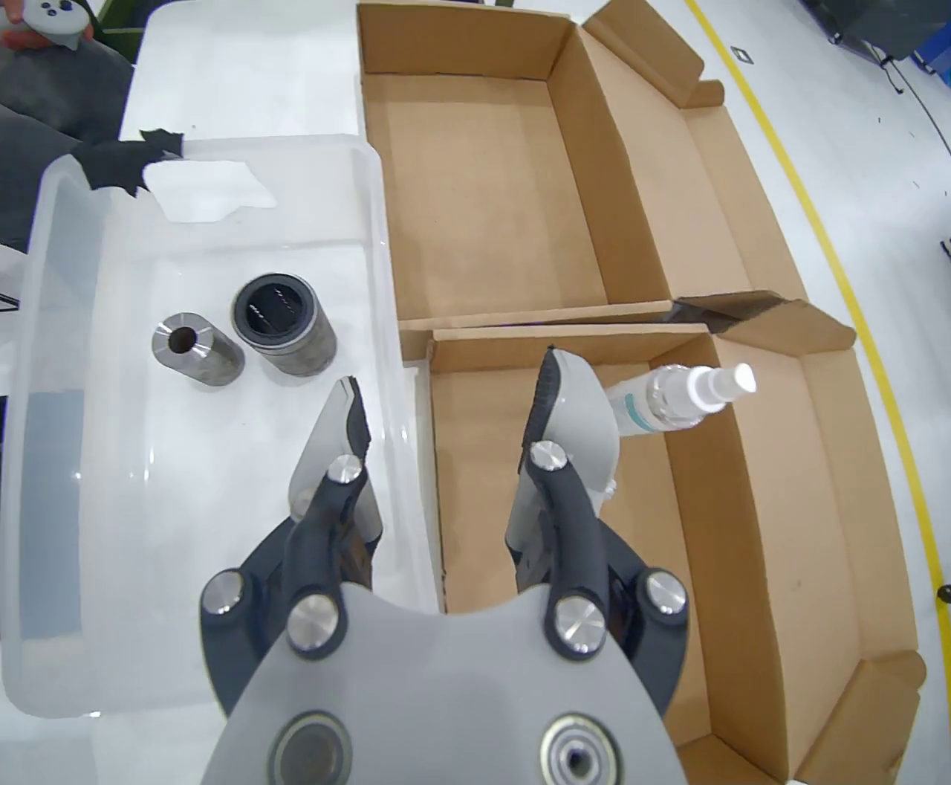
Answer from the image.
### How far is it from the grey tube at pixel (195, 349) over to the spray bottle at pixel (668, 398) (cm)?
Approx. 29 centimetres

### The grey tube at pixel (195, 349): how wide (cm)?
Approx. 4 centimetres

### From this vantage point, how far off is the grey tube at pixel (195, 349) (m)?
Approx. 0.22 metres

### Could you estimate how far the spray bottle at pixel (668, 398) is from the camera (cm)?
Approx. 20 centimetres

